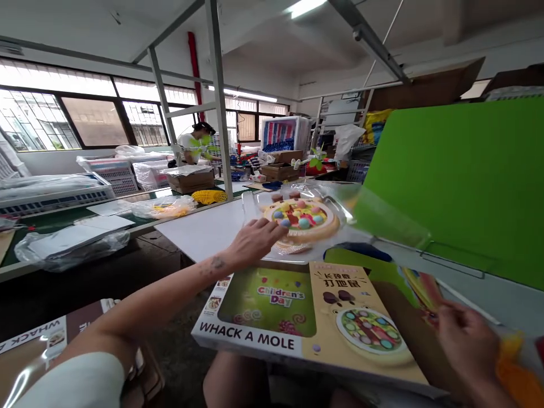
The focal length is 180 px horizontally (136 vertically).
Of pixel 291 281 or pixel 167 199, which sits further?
pixel 167 199

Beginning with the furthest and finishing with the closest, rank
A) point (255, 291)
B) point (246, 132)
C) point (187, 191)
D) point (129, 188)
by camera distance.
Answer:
point (246, 132), point (129, 188), point (187, 191), point (255, 291)

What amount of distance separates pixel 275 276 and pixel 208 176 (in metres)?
1.169

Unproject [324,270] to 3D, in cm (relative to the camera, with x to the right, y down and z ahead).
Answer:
(13.7, 23.9, 50.9)

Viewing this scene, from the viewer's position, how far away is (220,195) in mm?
1140

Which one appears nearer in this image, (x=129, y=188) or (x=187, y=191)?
(x=187, y=191)

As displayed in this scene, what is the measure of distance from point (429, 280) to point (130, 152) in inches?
177.99

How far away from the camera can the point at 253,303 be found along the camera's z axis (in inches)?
18.36

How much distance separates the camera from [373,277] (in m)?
0.598

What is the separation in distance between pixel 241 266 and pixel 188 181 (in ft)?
3.918

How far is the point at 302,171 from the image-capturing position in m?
1.863

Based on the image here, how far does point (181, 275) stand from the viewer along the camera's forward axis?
26.6cm

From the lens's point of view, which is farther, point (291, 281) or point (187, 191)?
point (187, 191)

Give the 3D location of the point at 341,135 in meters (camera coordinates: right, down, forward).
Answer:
(0.802, -1.082, 2.230)

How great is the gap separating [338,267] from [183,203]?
836mm

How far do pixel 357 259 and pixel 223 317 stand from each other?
491 millimetres

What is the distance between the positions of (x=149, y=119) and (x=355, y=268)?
5.526 m

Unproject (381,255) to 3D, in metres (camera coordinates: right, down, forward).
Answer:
(0.372, 0.238, 0.683)

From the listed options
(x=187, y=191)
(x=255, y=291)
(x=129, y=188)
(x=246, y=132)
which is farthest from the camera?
(x=246, y=132)

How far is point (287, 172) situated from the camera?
158.9cm

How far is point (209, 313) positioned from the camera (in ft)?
1.208

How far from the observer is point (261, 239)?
1.010ft

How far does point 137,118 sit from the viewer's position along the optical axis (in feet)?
10.710
